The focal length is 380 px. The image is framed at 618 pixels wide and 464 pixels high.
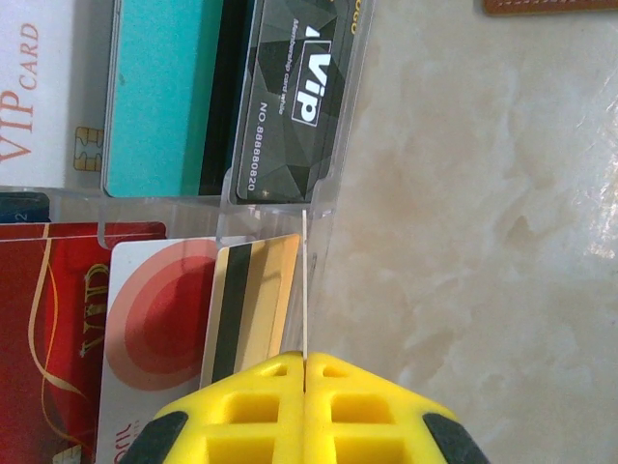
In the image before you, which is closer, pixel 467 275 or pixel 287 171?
pixel 287 171

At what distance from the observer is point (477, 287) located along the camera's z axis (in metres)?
0.159

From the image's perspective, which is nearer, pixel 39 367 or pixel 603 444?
pixel 39 367

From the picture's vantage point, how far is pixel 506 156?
14.9cm

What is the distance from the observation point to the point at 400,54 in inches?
5.86

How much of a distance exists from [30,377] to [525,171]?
0.177 m

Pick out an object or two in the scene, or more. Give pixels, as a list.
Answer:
- thin card (304, 280)

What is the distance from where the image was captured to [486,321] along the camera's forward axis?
0.527 ft

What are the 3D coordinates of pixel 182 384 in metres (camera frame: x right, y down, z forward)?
(-0.038, 0.047, 0.119)

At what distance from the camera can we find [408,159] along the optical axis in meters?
0.155

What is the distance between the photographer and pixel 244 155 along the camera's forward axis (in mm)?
117

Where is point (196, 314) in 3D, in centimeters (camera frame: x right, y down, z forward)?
(-3.2, 2.4, 11.6)

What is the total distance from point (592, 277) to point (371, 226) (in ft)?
0.297

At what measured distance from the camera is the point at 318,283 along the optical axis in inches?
6.68

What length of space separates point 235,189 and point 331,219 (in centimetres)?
5.6

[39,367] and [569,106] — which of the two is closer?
[39,367]

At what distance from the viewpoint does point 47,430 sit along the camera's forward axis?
10.2 cm

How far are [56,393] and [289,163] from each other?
95 mm
